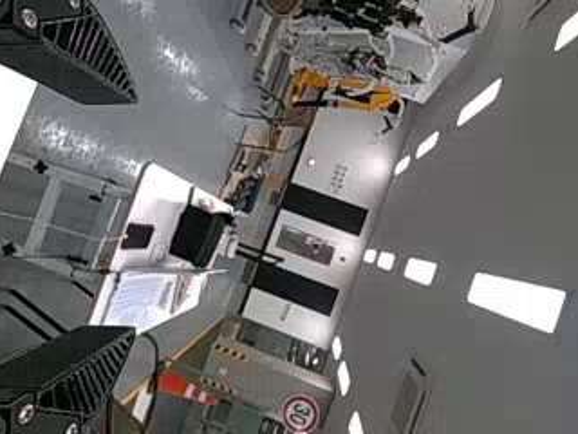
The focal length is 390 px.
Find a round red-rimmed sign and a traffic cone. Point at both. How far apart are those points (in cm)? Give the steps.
Round red-rimmed sign: pixel (300, 407), depth ~ 480.2 cm
Traffic cone: pixel (174, 384), depth ~ 456.1 cm
Gap in the image plane ~ 154.3 cm
Depth gap = 480.2 - 456.1 = 24.1 cm
Straight-line distance = sqrt(gap in the image plane**2 + depth gap**2) = sqrt(154.3**2 + 24.1**2) = 156.2 cm
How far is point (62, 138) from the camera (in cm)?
174.0
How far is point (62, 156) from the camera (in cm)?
177.6
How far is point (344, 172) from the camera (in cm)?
917.1
